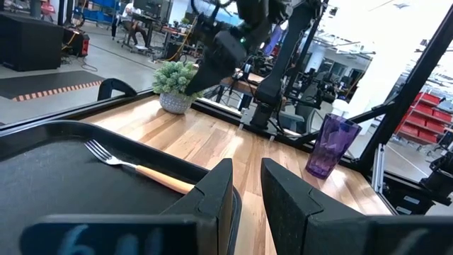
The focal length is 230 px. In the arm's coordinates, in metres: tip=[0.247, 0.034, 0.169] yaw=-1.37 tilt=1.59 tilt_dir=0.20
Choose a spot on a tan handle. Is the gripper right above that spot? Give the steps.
Tan handle: at (181, 187)
Where the gripper would land: below the image
Offset right in the image ≈ -0.033 m
Offset up in the image ≈ 0.216 m
Image right, in the arm's axes = (cos(yaw), sin(yaw)) = (cos(-1.37), sin(-1.37)) = (0.199, -0.980)
Image up, in the arm's axes = (-sin(yaw), cos(yaw)) = (0.980, 0.199)
Move = offset right · image right + offset up · image up = -0.033 · (0.199, -0.980) + 0.216 · (0.980, 0.199) = (0.205, 0.075) m
New position = tip + move = (0.247, 0.034) + (0.205, 0.075) = (0.452, 0.109) m
Length of the move = √(0.205² + 0.075²) = 0.218 m
Lined up (within 0.02 m)? 0.218 ≥ 0.02, so no
